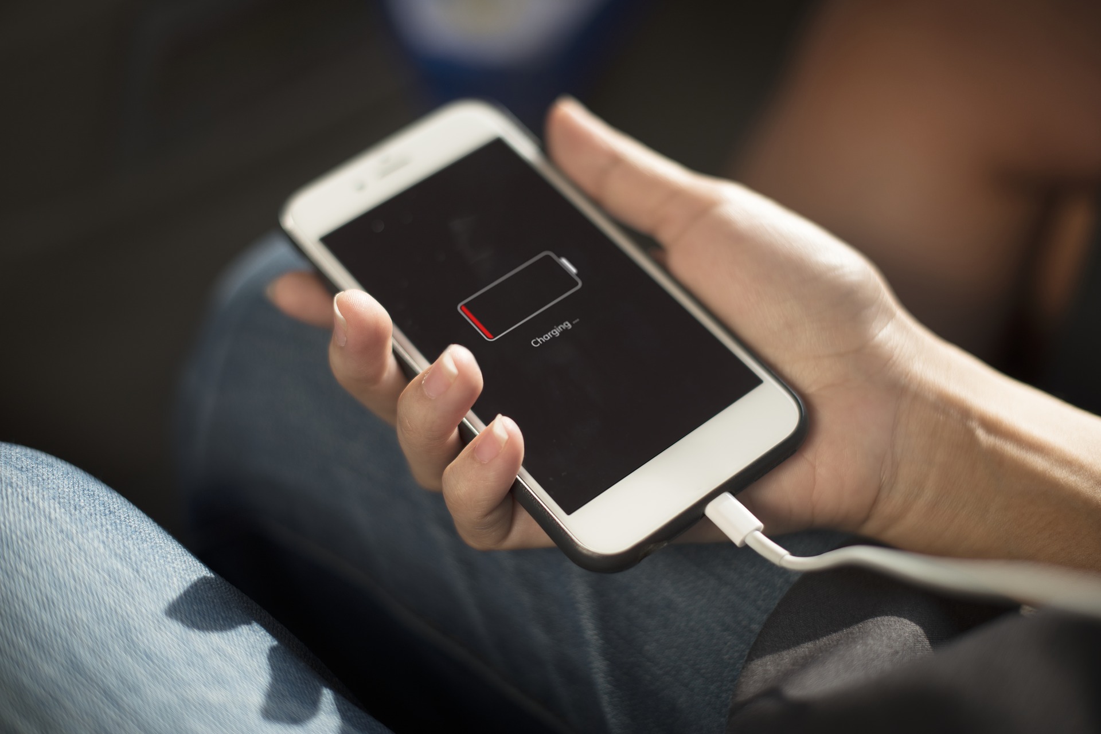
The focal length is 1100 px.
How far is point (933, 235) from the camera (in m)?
0.378
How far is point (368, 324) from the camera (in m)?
0.265
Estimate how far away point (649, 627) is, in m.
0.272
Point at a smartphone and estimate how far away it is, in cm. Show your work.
Location: (550, 330)
Opposite edges: (361, 154), (740, 489)
Size in the image = √((740 - 361)² + (489 - 154)²) = 506 px
Actual size ≈ 13.4 cm
Distance from the camera = focal length × actual size / size in the image = 1100 × 13.4 / 506 = 29.1 cm
